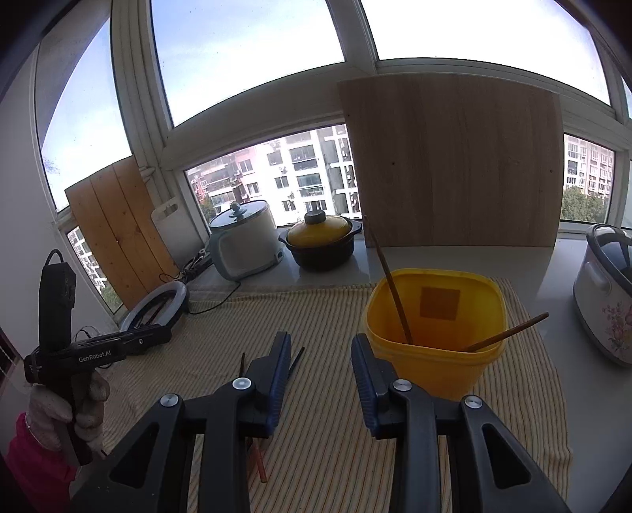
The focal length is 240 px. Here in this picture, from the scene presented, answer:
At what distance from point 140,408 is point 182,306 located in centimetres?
26.0

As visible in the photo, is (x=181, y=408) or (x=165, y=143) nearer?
(x=181, y=408)

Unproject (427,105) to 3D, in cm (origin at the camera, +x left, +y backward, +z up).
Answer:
(-22.8, -37.5, 35.0)

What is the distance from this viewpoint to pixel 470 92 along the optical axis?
1.061ft

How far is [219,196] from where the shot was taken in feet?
2.53

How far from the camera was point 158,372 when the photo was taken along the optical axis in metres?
0.39

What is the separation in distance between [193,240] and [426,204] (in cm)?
77.5

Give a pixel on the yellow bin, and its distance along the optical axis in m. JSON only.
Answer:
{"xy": [435, 336], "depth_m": 0.296}

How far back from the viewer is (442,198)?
481 mm

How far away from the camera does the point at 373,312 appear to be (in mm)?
243

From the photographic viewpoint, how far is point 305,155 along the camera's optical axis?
2.031 ft

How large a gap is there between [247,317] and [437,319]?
0.36 meters

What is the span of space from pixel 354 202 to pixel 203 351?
1.777ft

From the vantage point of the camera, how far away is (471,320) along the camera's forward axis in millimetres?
252

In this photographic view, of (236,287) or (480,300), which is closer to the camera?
(480,300)

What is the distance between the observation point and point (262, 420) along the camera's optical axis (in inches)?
2.57

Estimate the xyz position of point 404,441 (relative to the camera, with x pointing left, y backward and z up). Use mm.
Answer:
(-24, -52, -46)

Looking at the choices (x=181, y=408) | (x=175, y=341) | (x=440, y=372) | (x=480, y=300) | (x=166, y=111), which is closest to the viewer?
(x=181, y=408)
